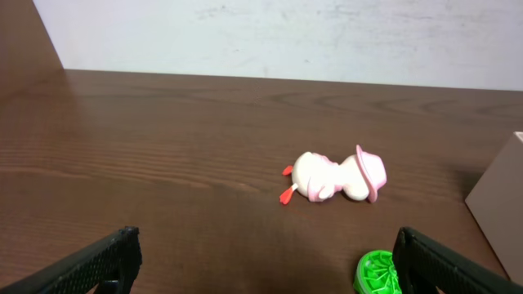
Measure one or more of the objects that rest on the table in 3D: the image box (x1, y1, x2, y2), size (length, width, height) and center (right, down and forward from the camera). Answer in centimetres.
1. white duck toy: [280, 145, 387, 205], [11.2, 4.1, 5.1], [8.2, 4.0, 30.6] cm

